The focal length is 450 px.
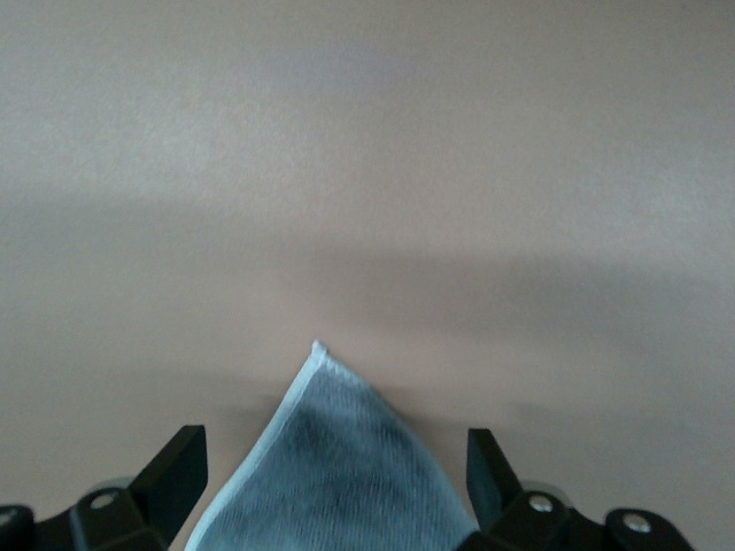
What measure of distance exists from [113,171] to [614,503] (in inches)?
9.74

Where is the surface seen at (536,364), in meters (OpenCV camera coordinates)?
(0.067, 0.035, 0.179)

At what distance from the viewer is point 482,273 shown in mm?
175

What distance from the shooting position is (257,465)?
0.187 meters

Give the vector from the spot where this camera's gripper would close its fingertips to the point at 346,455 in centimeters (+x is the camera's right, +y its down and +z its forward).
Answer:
(0.1, 1.2, 1.5)

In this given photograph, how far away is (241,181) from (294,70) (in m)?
0.047

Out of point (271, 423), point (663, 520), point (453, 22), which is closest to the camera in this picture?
point (663, 520)

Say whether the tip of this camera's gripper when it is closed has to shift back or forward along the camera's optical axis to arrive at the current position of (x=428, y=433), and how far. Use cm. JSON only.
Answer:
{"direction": "forward", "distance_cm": 2.0}

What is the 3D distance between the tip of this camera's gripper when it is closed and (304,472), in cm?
3.1

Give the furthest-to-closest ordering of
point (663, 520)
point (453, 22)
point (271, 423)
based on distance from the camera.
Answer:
point (271, 423) > point (453, 22) > point (663, 520)

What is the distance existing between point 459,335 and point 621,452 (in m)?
0.084

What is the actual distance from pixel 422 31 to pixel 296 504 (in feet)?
0.625

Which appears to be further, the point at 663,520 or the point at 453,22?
the point at 453,22

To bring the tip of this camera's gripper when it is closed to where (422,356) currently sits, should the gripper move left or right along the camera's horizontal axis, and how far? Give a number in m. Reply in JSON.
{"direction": "right", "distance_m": 0.032}

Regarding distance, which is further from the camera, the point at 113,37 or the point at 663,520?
the point at 113,37

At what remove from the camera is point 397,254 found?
175mm

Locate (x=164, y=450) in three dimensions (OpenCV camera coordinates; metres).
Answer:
(-0.061, 0.051, 0.130)

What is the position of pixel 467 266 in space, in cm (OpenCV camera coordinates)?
(3.8, -0.4, 17.5)

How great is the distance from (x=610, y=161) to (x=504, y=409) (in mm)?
106

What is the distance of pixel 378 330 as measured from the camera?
180 millimetres

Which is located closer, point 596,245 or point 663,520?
point 663,520

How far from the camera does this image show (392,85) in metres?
0.167

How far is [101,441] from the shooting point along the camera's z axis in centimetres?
19.1

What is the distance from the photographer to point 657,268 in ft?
0.566

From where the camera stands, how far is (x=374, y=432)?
0.178 meters

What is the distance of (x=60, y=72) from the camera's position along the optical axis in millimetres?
171

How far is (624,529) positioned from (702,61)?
0.165m
